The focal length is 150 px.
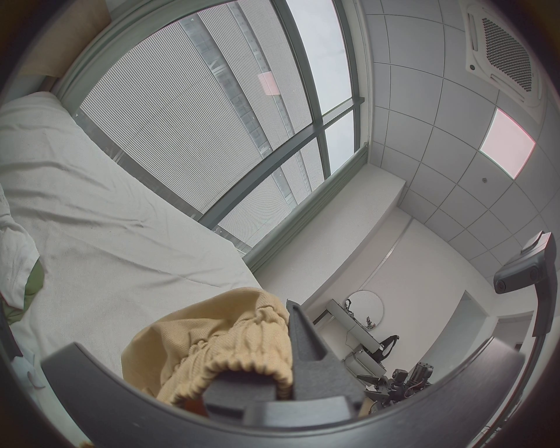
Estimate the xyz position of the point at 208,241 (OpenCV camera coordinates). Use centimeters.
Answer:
(-52.7, 13.4, 106.5)

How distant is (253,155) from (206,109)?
58.5 cm

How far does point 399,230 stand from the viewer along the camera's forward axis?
7.927ft

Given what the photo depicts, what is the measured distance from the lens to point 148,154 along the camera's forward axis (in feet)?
2.494

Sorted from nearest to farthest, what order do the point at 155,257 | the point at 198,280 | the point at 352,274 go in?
the point at 155,257 → the point at 198,280 → the point at 352,274

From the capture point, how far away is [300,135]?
57.84 inches

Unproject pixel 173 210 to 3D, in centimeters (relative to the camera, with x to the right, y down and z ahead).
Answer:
(-73.4, -9.6, 91.5)

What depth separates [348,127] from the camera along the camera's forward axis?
1.877 m

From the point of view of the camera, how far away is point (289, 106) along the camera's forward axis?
1227mm

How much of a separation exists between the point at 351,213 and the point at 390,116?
4.925 feet

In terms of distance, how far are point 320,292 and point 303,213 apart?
1183 mm

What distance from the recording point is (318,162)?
1.904 m

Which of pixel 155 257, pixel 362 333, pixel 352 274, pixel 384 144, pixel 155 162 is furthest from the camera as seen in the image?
pixel 352 274

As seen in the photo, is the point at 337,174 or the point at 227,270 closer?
the point at 227,270

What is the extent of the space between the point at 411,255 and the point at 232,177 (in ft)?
10.209

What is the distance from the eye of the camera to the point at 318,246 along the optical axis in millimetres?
2069

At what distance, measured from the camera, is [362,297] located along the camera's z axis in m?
2.136

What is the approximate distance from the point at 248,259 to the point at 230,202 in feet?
2.609

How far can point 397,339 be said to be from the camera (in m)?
1.477

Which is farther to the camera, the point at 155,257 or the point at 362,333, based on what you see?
the point at 362,333

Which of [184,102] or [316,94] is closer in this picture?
[184,102]

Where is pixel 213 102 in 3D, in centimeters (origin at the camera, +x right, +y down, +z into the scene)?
(-47.2, -86.5, 84.4)

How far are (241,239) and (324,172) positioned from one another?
1489 mm
